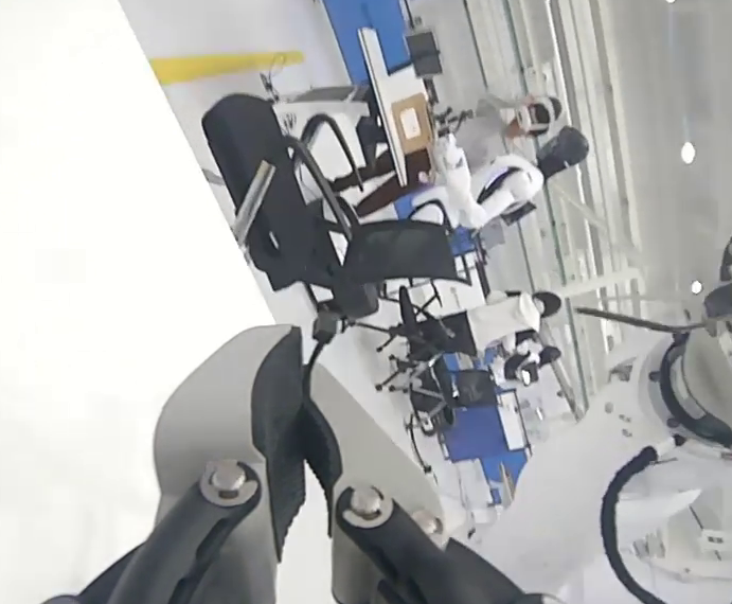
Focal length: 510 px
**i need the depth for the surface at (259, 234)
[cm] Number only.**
122.0

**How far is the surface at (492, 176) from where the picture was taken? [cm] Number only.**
257.4

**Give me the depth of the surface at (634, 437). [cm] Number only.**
28.4

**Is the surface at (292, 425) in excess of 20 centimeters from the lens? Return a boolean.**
False

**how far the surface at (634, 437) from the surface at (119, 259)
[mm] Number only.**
379

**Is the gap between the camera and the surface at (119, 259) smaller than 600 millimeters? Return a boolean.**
True

